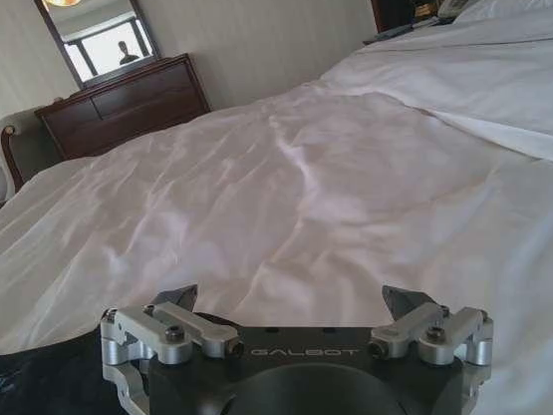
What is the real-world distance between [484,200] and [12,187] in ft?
9.67

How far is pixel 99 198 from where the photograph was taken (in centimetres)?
80.4

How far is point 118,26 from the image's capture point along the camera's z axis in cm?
292.5

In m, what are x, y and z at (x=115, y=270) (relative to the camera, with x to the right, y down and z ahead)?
(-0.207, 0.081, 0.498)

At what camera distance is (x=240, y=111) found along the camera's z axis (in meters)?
1.35

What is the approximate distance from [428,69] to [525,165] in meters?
0.35

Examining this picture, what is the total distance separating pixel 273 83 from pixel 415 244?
10.317ft

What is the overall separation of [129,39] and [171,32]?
33.1cm

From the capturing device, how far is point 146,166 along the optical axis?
976 mm

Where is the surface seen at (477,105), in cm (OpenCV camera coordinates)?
(27.1, -13.8, 52.3)

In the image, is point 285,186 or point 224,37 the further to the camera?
point 224,37

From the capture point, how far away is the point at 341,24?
3195 mm

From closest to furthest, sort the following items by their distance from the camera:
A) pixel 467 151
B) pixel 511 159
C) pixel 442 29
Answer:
pixel 511 159 < pixel 467 151 < pixel 442 29

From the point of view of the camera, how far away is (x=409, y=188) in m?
0.44

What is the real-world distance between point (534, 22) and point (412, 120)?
293 millimetres

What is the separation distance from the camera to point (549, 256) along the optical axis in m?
0.28

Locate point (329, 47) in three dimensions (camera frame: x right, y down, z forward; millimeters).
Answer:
(442, -1340, 3248)

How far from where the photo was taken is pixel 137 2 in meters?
2.89

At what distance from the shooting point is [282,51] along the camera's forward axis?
3204 mm

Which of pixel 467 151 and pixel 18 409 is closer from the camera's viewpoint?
pixel 18 409

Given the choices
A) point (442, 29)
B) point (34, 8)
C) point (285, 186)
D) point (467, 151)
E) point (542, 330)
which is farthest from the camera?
point (34, 8)

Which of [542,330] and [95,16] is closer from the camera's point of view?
[542,330]

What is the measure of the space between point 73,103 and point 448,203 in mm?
2883
